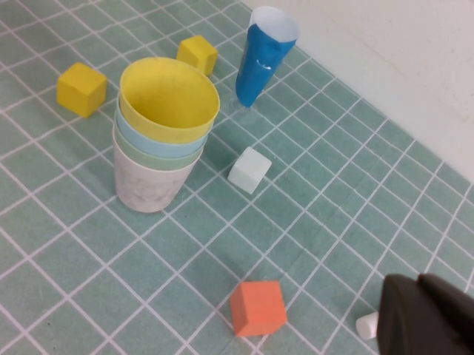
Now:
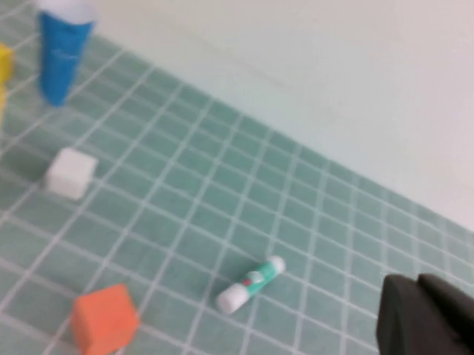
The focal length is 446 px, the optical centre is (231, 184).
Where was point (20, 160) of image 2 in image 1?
[211, 149]
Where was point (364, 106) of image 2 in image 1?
out of view
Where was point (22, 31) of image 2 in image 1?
[229, 31]
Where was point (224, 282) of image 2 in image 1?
[367, 308]
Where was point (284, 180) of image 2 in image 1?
[444, 219]
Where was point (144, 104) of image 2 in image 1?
[320, 116]
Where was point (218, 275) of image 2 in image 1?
[362, 299]
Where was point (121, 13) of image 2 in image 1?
[318, 26]
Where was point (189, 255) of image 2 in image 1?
[337, 270]
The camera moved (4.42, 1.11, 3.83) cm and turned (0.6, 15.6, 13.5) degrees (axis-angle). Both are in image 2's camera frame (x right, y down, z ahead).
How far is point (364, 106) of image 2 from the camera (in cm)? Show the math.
Match in image 1: out of view, so can't triangulate
Depth by eye ≈ 64.1 cm
